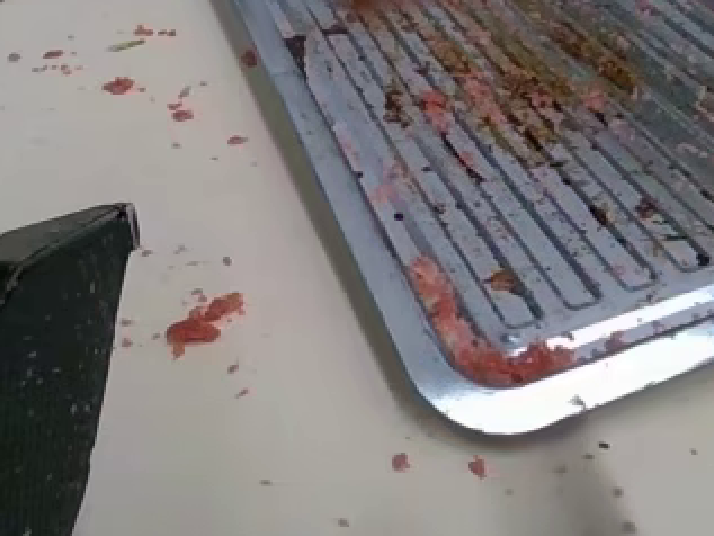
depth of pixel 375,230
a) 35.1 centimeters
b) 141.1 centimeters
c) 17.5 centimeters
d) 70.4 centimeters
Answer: c)
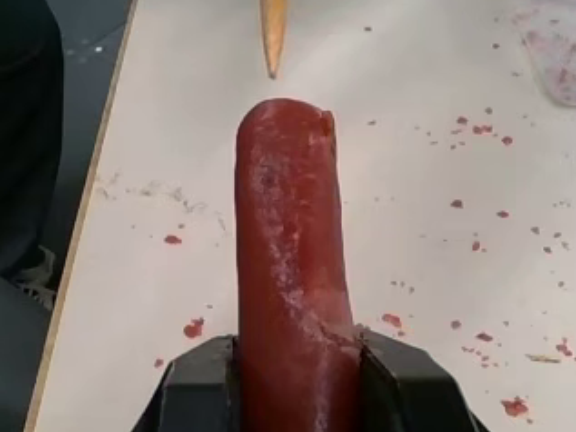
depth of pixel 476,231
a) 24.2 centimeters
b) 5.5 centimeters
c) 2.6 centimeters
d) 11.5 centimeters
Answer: a)
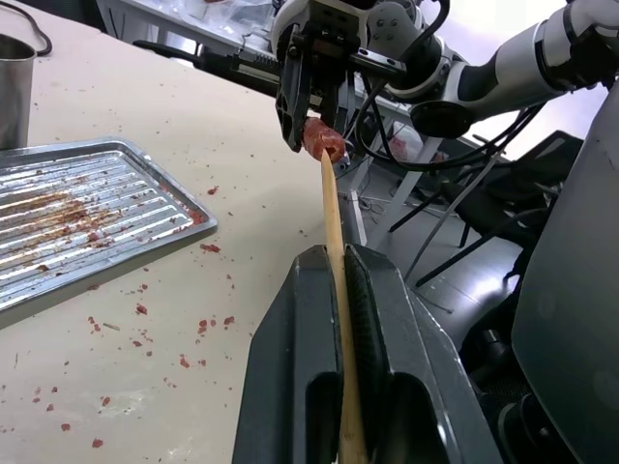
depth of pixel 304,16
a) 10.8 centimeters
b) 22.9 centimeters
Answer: b)
